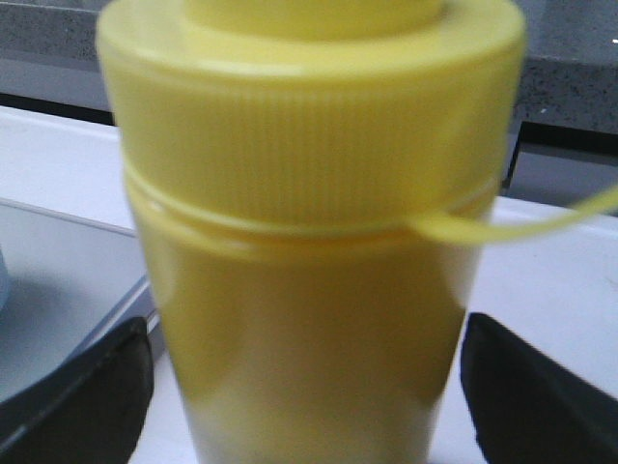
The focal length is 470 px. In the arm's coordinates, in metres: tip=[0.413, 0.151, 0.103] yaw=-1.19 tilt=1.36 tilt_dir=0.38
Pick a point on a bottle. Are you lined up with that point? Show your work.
Bottle: pixel (309, 243)
Going straight down, the gripper lands at: (318, 351)
Gap right in the picture ≈ -0.001 m
Gap up in the picture ≈ -0.023 m (measured in the arm's xy plane; from this camera angle, the point appears above the landing spot)
Picture right, in the arm's axes = (cos(yaw), sin(yaw)) = (cos(-1.19), sin(-1.19)) = (0.372, -0.928)
Picture up, in the arm's axes = (-sin(yaw), cos(yaw)) = (0.928, 0.372)
Move = gap right · picture right + gap up · picture up = -0.001 · (0.372, -0.928) + (-0.023) · (0.928, 0.372) = (-0.022, -0.008) m
Target = tip + move = (0.413, 0.151) + (-0.022, -0.008) = (0.391, 0.143) m
Length of the move = √((-0.022)² + (-0.008)²) = 0.023 m
Lined up (within 0.02 m)? 0.023 ≥ 0.02, so no
